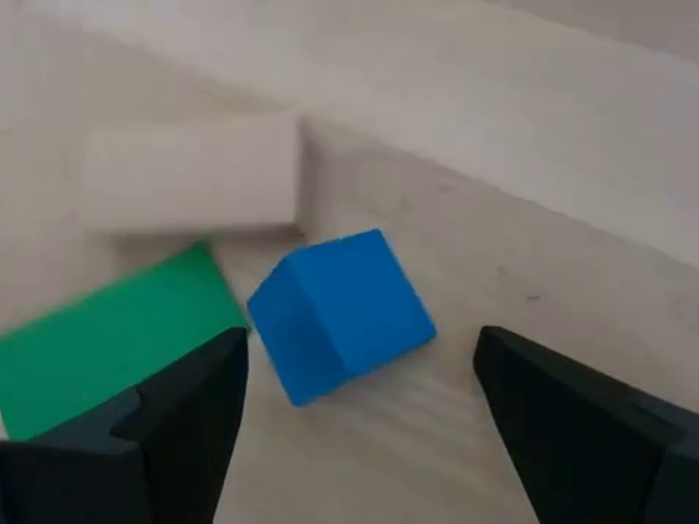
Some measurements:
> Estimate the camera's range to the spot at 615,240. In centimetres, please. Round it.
11
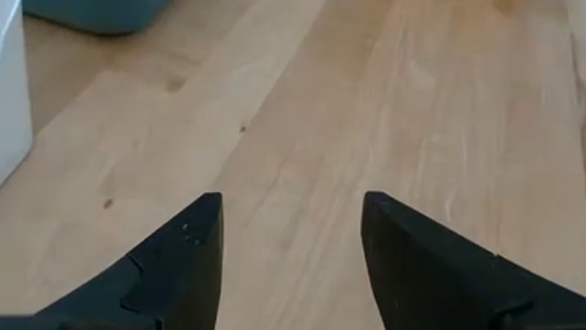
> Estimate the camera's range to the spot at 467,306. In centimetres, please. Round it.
7
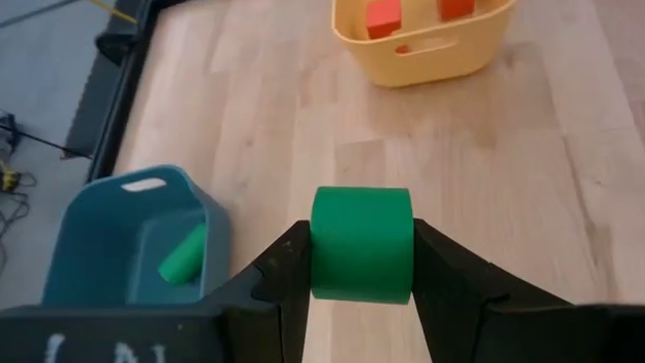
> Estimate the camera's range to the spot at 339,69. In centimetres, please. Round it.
35
